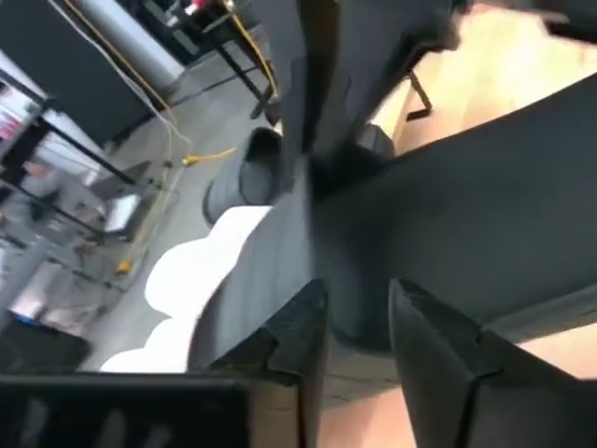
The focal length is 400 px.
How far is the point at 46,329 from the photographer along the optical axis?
8.347 feet

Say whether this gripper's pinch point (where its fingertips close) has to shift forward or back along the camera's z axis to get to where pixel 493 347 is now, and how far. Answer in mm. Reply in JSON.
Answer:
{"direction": "back", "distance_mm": 44}

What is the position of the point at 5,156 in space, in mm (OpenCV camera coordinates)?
(-2045, -473, 2937)

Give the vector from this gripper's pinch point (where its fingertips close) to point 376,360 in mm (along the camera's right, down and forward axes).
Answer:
(9, 26, 25)

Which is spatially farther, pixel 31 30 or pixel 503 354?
pixel 31 30

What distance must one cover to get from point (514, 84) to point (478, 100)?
0.112 feet

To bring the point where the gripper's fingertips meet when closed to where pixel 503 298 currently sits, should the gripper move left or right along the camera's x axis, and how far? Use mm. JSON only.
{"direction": "right", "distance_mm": 47}

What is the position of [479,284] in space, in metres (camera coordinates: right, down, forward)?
(0.060, 0.020, 0.129)

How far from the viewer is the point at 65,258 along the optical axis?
9.972 ft

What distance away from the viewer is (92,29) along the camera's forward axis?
14.112 ft

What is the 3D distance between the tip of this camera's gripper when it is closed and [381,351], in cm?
3.5

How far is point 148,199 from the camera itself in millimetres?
3430

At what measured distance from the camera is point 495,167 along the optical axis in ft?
0.465

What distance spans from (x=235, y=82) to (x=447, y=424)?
13.813ft

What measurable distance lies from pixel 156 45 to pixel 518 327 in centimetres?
552.5

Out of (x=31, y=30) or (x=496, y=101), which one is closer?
(x=496, y=101)

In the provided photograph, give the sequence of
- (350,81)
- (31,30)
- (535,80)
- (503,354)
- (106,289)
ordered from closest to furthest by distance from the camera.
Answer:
(503,354), (350,81), (535,80), (106,289), (31,30)

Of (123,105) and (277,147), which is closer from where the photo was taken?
(277,147)

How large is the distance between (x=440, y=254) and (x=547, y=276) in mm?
35

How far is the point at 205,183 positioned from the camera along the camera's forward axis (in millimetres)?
3049

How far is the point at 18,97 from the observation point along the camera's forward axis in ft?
9.984

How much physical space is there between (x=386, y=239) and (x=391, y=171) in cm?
3.0

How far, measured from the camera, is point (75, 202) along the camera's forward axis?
12.215 ft

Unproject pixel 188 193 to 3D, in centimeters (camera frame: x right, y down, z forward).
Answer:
(-83.6, -23.1, 314.3)

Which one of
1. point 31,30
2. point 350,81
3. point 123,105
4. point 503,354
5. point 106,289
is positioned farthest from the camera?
point 123,105

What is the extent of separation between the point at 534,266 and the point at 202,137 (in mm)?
3757

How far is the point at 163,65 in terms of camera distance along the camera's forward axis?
4987 millimetres
